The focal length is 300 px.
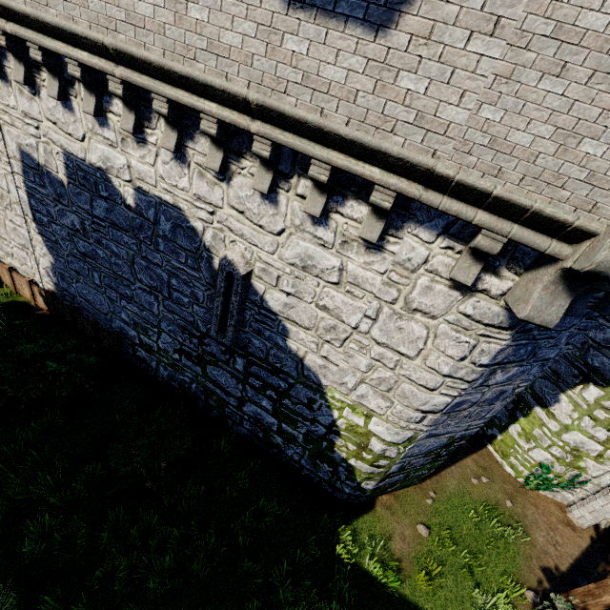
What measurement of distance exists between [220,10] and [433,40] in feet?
8.95

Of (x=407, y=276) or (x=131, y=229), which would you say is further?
(x=131, y=229)

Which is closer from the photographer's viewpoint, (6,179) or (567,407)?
(6,179)

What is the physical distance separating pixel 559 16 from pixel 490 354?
4.24m

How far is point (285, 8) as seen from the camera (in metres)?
3.62

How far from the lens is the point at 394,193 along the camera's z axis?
4121 millimetres

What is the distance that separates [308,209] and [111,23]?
13.3 ft

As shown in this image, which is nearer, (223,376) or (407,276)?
(407,276)

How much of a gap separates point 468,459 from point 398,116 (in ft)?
37.9

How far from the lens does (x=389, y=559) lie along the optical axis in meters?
7.76

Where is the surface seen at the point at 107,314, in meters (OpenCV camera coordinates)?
(-6.11, 0.28, 9.43)

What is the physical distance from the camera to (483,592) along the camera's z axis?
306 inches

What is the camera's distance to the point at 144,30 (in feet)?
14.6

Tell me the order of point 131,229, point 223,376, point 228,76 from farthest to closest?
point 223,376
point 131,229
point 228,76

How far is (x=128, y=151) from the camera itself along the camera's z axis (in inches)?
245

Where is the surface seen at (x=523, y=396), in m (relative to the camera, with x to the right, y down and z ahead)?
(7.45, 3.10, 10.38)

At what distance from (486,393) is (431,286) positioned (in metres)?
3.01

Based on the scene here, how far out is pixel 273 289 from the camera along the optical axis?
6.24 meters

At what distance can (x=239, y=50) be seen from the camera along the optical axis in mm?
4039

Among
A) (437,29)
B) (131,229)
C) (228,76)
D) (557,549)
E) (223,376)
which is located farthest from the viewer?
(557,549)

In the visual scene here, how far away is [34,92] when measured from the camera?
260 inches

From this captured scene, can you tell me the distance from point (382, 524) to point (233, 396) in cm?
540

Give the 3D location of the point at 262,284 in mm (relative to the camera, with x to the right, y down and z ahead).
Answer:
(-876, -423, 6301)
